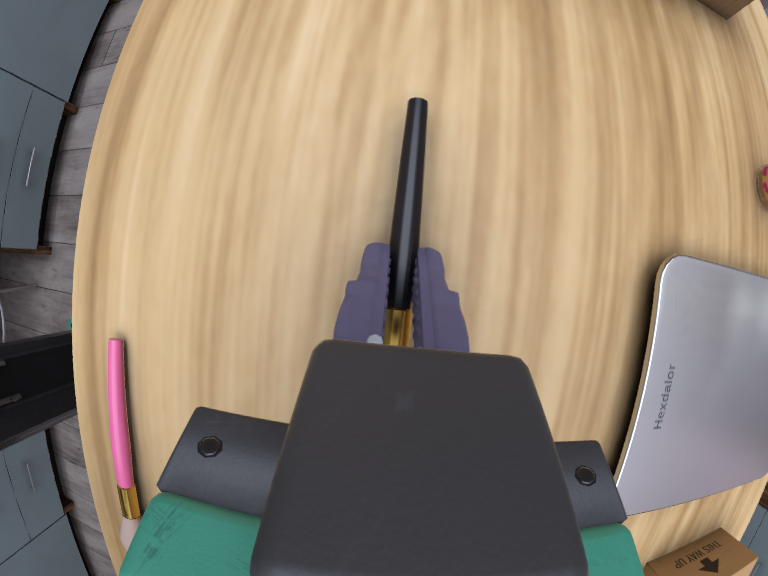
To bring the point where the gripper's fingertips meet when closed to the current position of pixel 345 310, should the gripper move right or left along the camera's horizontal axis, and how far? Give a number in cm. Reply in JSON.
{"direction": "left", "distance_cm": 2.0}

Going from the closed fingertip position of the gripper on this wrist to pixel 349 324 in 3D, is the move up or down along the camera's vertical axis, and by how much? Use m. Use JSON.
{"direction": "down", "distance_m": 0.023}

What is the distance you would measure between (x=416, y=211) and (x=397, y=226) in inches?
0.42

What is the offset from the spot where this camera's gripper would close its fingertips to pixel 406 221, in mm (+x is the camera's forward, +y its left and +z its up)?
(-12, -1, 17)

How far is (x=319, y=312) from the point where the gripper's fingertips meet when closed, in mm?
50

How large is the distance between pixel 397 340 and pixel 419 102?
11.0cm

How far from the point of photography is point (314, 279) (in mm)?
184

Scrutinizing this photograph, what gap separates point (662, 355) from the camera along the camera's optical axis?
0.168 m

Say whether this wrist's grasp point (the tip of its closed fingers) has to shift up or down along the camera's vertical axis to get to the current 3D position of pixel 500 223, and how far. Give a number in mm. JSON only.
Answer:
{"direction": "up", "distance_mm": 21}

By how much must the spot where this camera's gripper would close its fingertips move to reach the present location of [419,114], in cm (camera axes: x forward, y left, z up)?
(-0.9, -0.8, 6.9)

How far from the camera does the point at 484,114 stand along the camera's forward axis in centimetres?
18.1

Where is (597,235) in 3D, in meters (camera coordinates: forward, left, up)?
(0.183, -0.120, 0.030)

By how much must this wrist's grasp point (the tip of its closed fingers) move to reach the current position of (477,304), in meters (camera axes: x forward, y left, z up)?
(0.017, -0.040, -0.020)

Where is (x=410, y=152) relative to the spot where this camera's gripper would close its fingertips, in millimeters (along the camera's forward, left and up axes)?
(-10, -4, 49)

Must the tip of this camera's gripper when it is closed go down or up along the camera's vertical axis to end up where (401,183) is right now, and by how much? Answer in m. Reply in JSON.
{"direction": "up", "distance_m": 0.034}

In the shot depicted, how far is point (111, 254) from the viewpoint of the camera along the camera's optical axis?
18.4 centimetres

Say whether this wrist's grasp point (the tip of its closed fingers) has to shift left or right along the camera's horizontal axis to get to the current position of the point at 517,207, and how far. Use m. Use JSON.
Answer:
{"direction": "right", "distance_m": 0.062}

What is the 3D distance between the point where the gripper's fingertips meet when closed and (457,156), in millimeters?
66

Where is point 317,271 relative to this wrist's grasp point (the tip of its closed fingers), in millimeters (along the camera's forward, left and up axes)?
(16, 42, -4)
